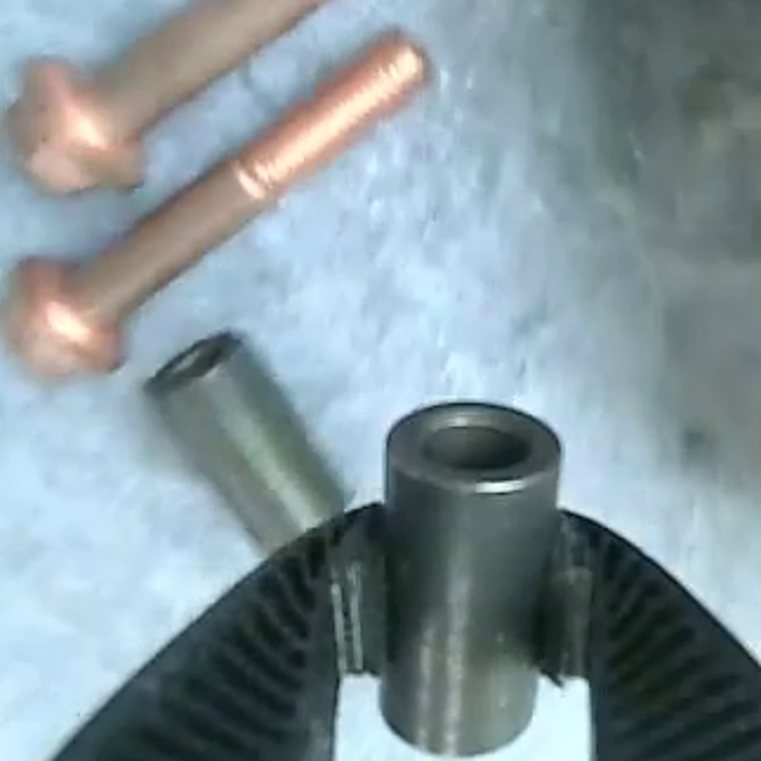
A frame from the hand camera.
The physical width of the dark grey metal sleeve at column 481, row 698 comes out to 0.7in.
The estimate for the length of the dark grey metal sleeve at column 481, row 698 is 1.5in.
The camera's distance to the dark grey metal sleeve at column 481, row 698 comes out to 4.5in.
